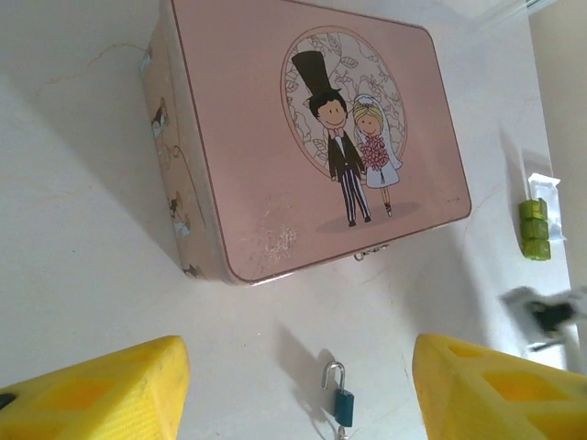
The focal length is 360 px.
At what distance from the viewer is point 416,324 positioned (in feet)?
1.28

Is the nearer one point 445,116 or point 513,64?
point 445,116

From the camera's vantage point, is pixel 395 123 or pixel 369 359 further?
pixel 369 359

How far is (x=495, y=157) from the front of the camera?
52.9 cm

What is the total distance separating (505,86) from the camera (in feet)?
1.89

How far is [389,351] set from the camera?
36.3 cm

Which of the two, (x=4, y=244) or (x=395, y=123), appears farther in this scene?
(x=395, y=123)

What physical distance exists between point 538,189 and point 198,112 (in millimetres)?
591

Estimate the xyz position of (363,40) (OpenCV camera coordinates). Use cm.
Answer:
(5.4, -13.8, 27.7)

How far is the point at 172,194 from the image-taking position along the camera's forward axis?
25.2cm

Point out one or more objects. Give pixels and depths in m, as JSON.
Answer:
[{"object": "padlock", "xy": [342, 403], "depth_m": 0.308}]

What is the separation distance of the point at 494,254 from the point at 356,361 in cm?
27.9

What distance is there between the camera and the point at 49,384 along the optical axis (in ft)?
0.22

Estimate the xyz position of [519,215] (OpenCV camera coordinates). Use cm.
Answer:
(34.4, -0.5, 54.5)

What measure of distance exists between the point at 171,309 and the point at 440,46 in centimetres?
47.8

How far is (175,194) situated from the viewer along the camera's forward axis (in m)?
0.25

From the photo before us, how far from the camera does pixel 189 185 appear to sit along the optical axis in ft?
0.72

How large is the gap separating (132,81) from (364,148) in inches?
6.96
